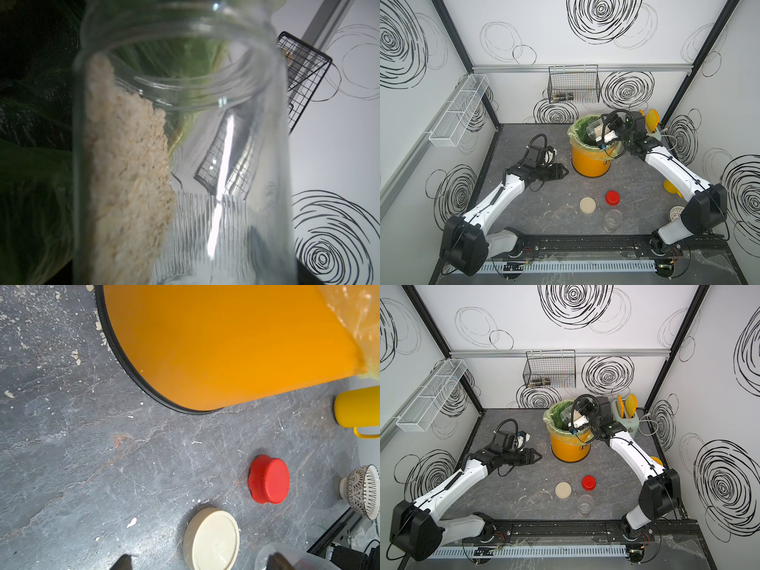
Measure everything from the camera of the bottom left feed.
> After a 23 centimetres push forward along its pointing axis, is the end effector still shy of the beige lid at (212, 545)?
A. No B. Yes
A
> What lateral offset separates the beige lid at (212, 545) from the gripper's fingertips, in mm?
right: 15 millimetres
